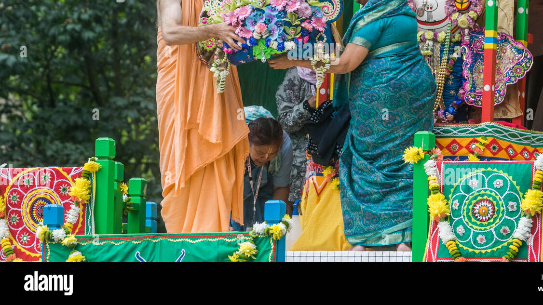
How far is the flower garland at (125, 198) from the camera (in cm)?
1307.0
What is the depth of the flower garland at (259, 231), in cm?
988.6
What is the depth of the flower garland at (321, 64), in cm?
1252.4
